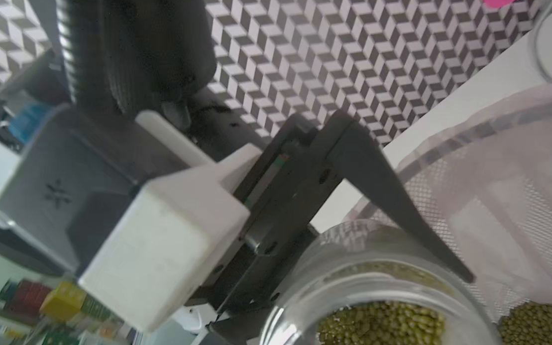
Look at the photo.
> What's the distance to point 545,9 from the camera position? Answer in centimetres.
roughly 60.7 centimetres
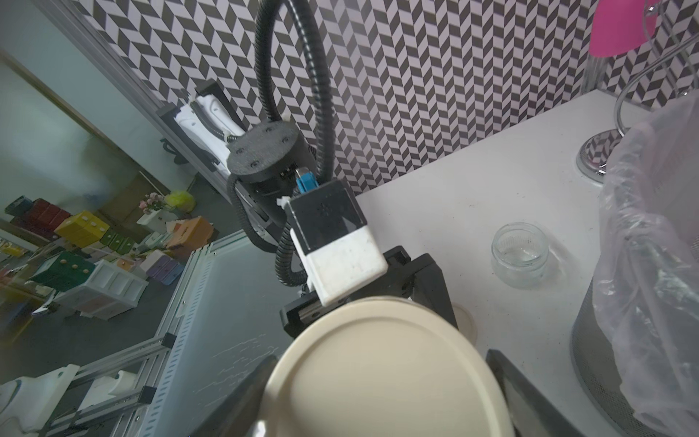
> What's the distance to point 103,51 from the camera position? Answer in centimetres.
roughly 45.1 centimetres
